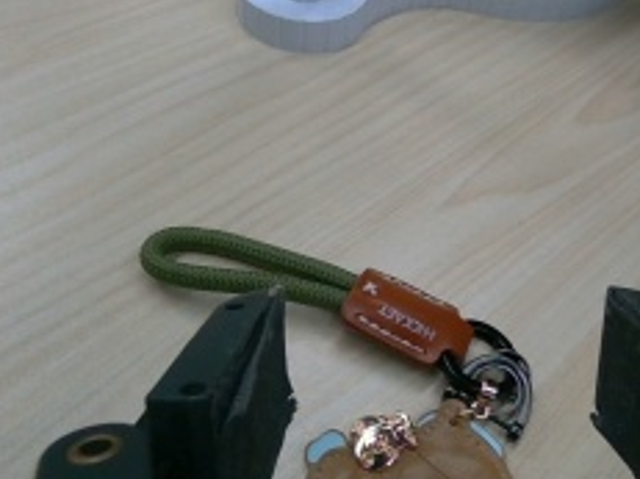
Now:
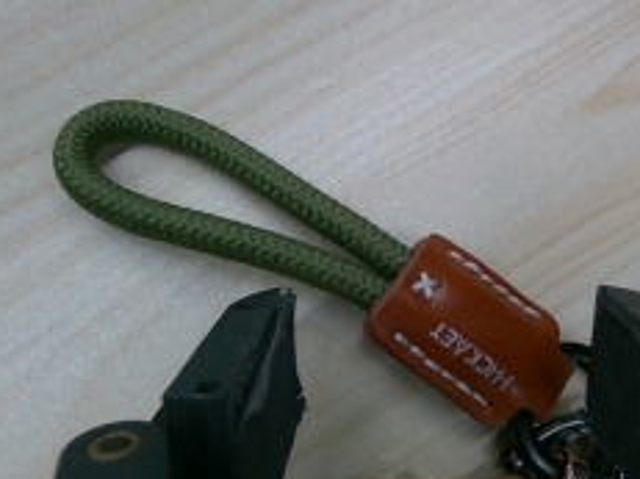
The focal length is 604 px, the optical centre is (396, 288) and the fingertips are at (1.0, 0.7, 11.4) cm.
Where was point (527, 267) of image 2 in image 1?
[432, 289]
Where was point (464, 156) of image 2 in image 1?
[380, 236]
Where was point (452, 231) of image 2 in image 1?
[382, 275]
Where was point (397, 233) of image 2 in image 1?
[349, 270]
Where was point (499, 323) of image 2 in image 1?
[419, 304]
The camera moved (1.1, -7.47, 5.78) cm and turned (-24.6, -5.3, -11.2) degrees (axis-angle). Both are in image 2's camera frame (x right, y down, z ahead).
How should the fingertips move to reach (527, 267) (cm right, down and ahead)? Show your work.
Match in image 1: (432, 289)
Lens distortion: small
Without the rotation = (432, 289) rotated by (24.6, 5.3, 11.2) degrees = (522, 27)
Disparity in y = 27 - 267 = -240 px
Pixels from centre = 27 - 288 = -261 px
Depth = (focal length · move down - pixels from centre · move ahead) / disparity = (604 · (-7.47) - (-261) · 5.78) / (-240) = (-4511.88 - (-1508.58)) / (-240) = -3003.3 / (-240) = 12.5 cm
Right of the camera = (x - centre x) · depth / focal length = (527 - 396) · 12.5 / 604 = 2.7 cm
Down from the camera = (y - centre y) · depth / focal length = (267 - 288) · 12.5 / 604 = -0.4 cm
From the fingertips = (right, down, depth) - fingertips = (2.7, -0.4, 12.5) - (1.0, 0.7, 11.4) = (1.7, -1.1, 1.1) cm
Would closing now pinch that exact spot? maybe
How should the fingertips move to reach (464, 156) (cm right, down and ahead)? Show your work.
Match in image 1: (380, 236)
Lens distortion: small
Without the rotation = (380, 236) rotated by (24.6, 5.3, 11.2) degrees = (478, -50)
Disparity in y = -50 - 156 = -206 px
Pixels from centre = -50 - 288 = -338 px
Depth = (focal length · move down - pixels from centre · move ahead) / disparity = (604 · (-7.47) - (-338) · 5.78) / (-206) = (-4511.88 - (-1953.64)) / (-206) = -2558.24 / (-206) = 12.4 cm
Right of the camera = (x - centre x) · depth / focal length = (464 - 396) · 12.4 / 604 = 1.4 cm
Down from the camera = (y - centre y) · depth / focal length = (156 - 288) · 12.4 / 604 = -2.7 cm
From the fingertips = (right, down, depth) - fingertips = (1.4, -2.7, 12.4) - (1.0, 0.7, 11.4) = (0.4, -3.4, 1.0) cm
Would closing now pinch that exact spot? no
